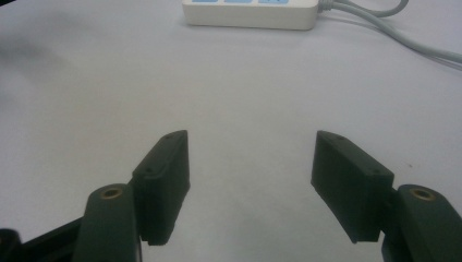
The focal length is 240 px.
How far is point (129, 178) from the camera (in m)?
0.185
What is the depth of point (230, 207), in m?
0.165
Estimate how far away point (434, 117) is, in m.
0.194
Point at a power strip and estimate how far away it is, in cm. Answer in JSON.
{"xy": [262, 13], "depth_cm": 27.9}
